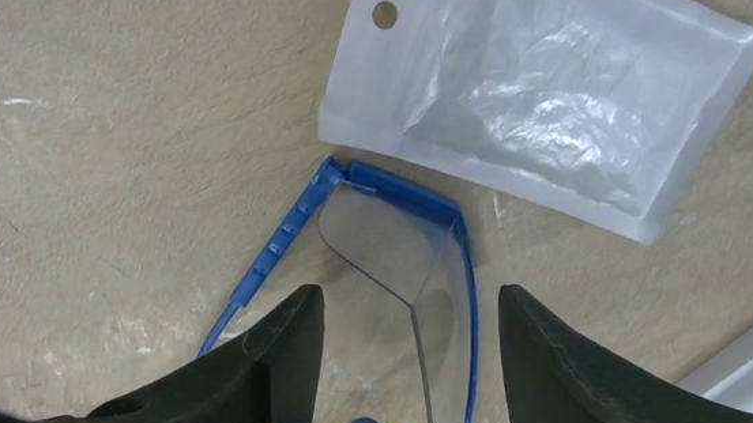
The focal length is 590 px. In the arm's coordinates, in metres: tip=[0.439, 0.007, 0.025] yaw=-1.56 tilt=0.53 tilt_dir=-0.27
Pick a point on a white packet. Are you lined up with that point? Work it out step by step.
White packet: at (548, 82)
Spot straight below the gripper: (403, 275)
Gap right in the image ≈ 0.035 m
Gap up in the image ≈ 0.051 m
Image right, in the arm's axes = (cos(yaw), sin(yaw)) = (cos(-1.56), sin(-1.56)) = (0.011, -1.000)
Image up, in the arm's axes = (-sin(yaw), cos(yaw)) = (1.000, 0.011)
Move = gap right × image right + gap up × image up = 0.035 × (0.011, -1.000) + 0.051 × (1.000, 0.011) = (0.051, -0.034) m
New position = tip + move = (0.439, 0.007) + (0.051, -0.034) = (0.490, -0.027) m
Length of the move = √(0.051² + (-0.034)²) = 0.061 m
Lined up (within 0.02 m)? 0.061 ≥ 0.02, so no
